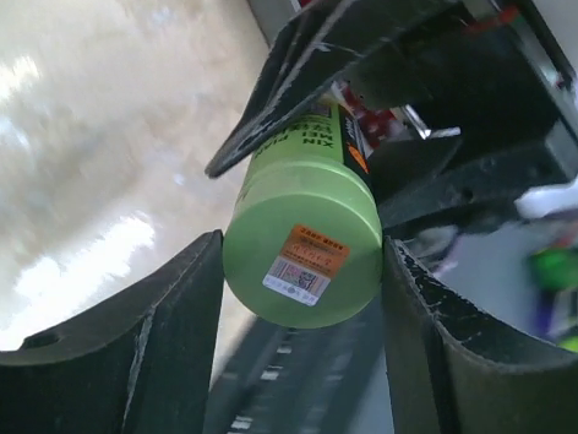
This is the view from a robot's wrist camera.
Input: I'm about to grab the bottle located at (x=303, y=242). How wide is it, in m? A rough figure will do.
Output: 0.04
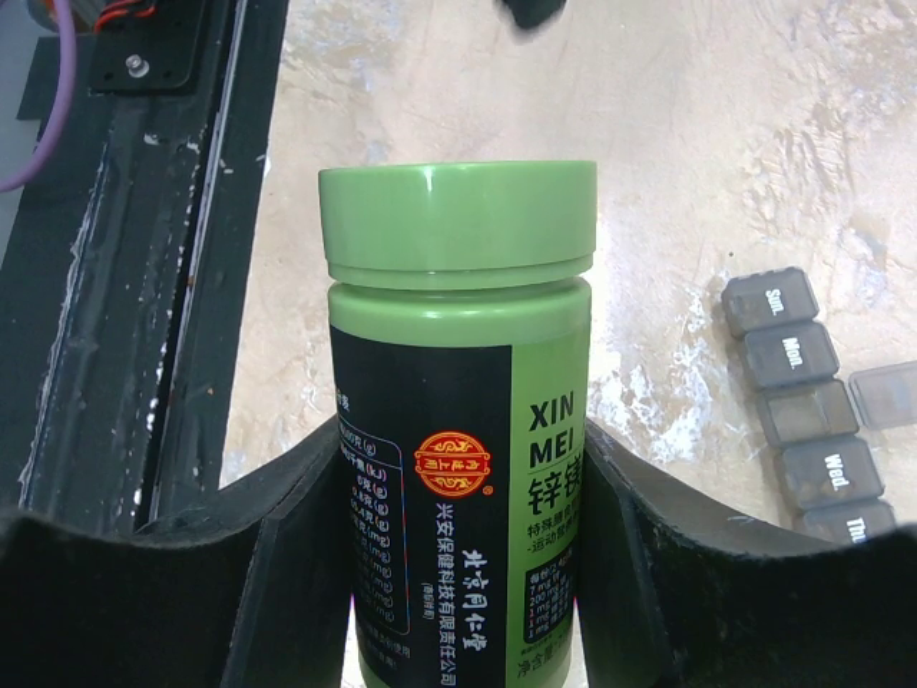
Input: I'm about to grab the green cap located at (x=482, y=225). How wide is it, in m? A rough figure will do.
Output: 0.02
